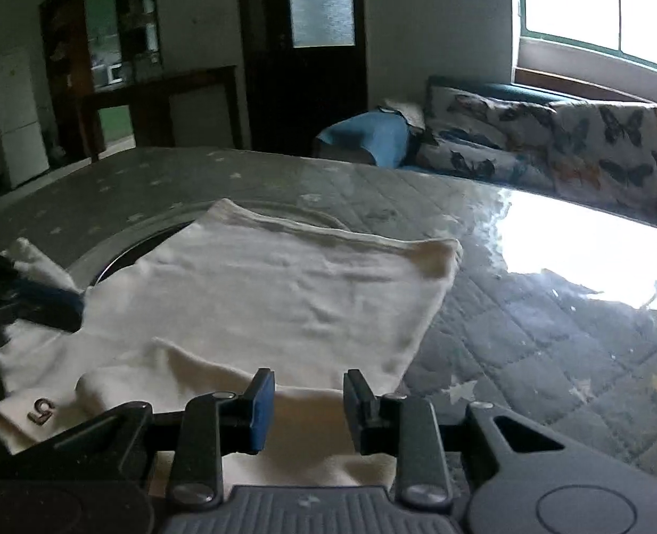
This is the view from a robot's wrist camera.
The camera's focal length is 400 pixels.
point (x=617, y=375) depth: 0.23 meters
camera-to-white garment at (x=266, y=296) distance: 0.32 meters
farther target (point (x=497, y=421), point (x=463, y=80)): point (x=463, y=80)
